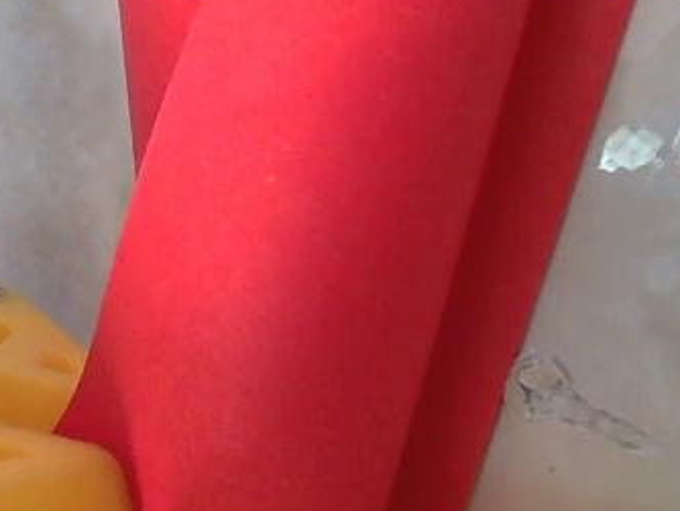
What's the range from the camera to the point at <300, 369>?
8.1 centimetres from the camera.
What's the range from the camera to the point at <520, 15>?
7.0 centimetres from the camera.
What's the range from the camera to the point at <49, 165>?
13.4 centimetres from the camera.
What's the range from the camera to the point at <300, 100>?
7.6 centimetres from the camera.
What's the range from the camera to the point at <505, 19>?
7.0 centimetres from the camera.
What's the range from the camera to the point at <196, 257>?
8.4 centimetres from the camera.
